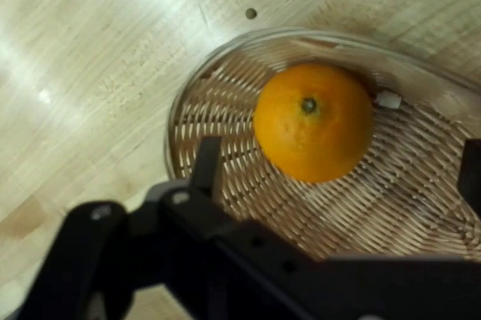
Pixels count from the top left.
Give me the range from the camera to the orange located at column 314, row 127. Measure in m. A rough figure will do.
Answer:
0.19
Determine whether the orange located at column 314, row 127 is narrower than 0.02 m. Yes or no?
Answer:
no
